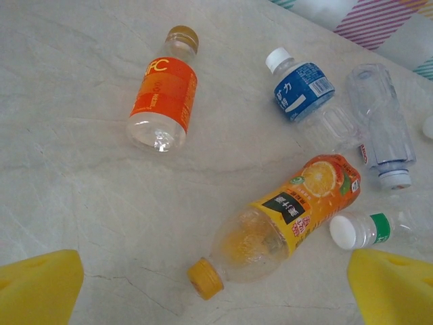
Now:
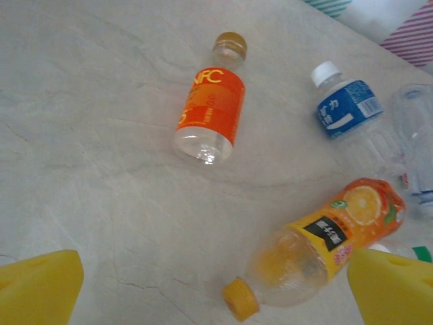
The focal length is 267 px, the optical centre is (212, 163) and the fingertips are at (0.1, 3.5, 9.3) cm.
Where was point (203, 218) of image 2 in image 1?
[168, 206]
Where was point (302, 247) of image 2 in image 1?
[261, 222]
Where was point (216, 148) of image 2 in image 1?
[170, 134]
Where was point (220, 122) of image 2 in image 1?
[167, 107]
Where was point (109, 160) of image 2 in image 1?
[69, 158]
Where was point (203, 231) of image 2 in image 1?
[169, 219]
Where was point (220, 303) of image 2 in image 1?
[189, 287]
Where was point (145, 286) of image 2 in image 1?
[112, 277]
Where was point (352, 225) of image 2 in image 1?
[309, 197]
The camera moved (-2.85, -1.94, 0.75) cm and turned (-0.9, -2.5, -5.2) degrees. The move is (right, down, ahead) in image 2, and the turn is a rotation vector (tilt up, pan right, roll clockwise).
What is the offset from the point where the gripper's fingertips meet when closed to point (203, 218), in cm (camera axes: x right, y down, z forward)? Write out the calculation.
Same point in image 1: (168, 206)
Lens distortion: small
Without the rotation = (168, 206) rotated by (0.9, 2.5, 5.2) degrees = (176, 198)
Parallax in x = 176 - 203 = -27 px
Pixels from centre = 176 - 212 = -36 px
Depth = (focal length * move right - pixels from centre * move ahead) / parallax = (267 * (-2.85) - (-36) * 0.75) / (-27) = (-760.95 - (-27)) / (-27) = -733.95 / (-27) = 27.2 cm
Right of the camera = (x - centre x) * depth / focal length = (203 - 212) * 27.2 / 267 = -0.9 cm
Down from the camera = (y - centre y) * depth / focal length = (218 - 163) * 27.2 / 267 = 5.6 cm
From the fingertips = (right, down, depth) - fingertips = (-0.9, 5.6, 27.2) - (0.1, 3.5, 9.3) = (-1.0, 2.1, 17.9) cm
Would the fingertips close on that exact spot? no
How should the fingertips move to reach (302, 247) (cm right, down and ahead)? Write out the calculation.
Same point in image 1: (261, 222)
Lens distortion: small
Without the rotation = (261, 222) rotated by (0.9, 2.5, 5.2) degrees = (268, 223)
Parallax in x = 268 - 302 = -34 px
Pixels from centre = 268 - 212 = 56 px
Depth = (focal length * move right - pixels from centre * move ahead) / parallax = (267 * (-2.85) - 56 * 0.75) / (-34) = (-760.95 - 42) / (-34) = -802.95 / (-34) = 23.6 cm
Right of the camera = (x - centre x) * depth / focal length = (302 - 212) * 23.6 / 267 = 8.0 cm
Down from the camera = (y - centre y) * depth / focal length = (247 - 163) * 23.6 / 267 = 7.4 cm
From the fingertips = (right, down, depth) - fingertips = (8.0, 7.4, 23.6) - (0.1, 3.5, 9.3) = (7.9, 3.9, 14.3) cm
Would the fingertips close on that exact spot? no
